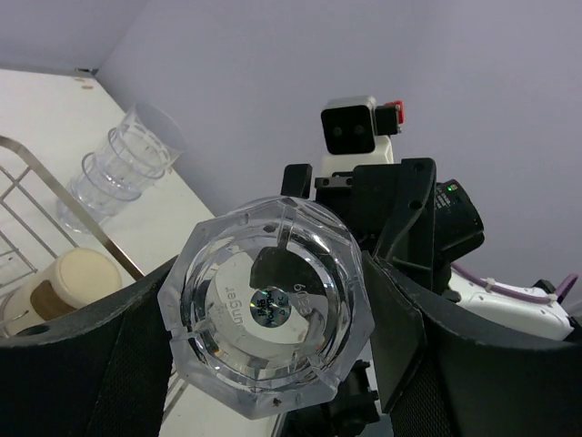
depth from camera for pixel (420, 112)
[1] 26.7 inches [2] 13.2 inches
1
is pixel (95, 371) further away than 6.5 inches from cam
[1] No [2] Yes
1
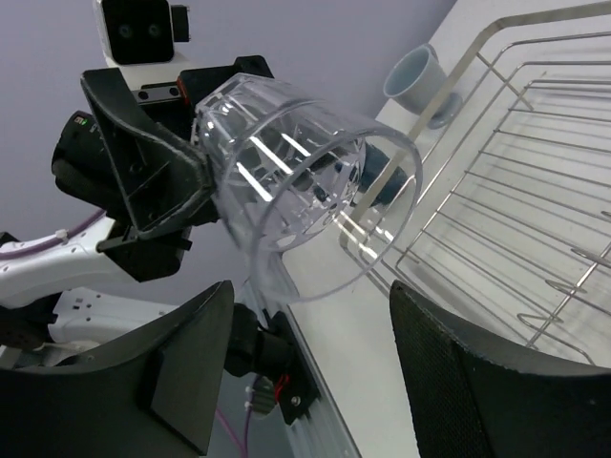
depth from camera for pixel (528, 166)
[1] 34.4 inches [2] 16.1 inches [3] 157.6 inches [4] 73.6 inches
2
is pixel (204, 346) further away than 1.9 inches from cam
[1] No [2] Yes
2
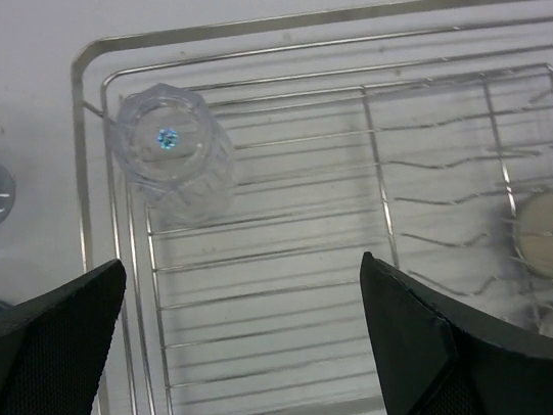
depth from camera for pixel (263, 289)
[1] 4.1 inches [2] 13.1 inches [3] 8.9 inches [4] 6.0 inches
2
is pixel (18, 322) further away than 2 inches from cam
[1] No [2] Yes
2
